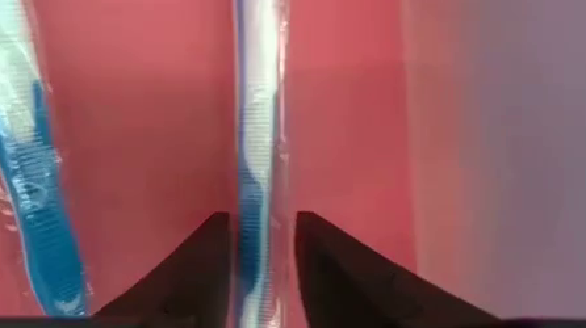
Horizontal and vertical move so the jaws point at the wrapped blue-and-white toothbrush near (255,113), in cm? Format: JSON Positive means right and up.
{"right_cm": -0.4, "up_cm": 3.0}
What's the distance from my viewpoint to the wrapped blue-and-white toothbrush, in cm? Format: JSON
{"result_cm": 10.4}
